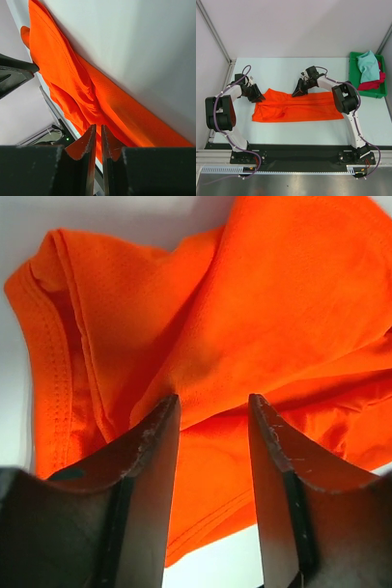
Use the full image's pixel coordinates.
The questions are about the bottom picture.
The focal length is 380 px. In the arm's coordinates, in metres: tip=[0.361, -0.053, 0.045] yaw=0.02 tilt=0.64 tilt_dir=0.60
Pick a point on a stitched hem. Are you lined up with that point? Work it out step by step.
Stitched hem: pixel (50, 366)
Where the gripper would land if lowered vertically: (186, 373)
Error right in the image ≈ -0.050 m
Error up in the image ≈ 0.012 m
Image right, in the arm's axes = (cos(yaw), sin(yaw)) = (cos(0.02), sin(0.02)) = (1.000, 0.020)
Image up, in the arm's axes = (-sin(yaw), cos(yaw)) = (-0.020, 1.000)
Move = error right * image right + error up * image up = -0.050 * (1.000, 0.020) + 0.012 * (-0.020, 1.000) = (-0.050, 0.011) m
Target = tip + move = (0.361, -0.053) + (-0.050, 0.011) = (0.311, -0.042) m
Length of the move = sqrt((-0.050)^2 + 0.011^2) = 0.051 m
Lined up (within 0.02 m)? 0.051 >= 0.02, so no
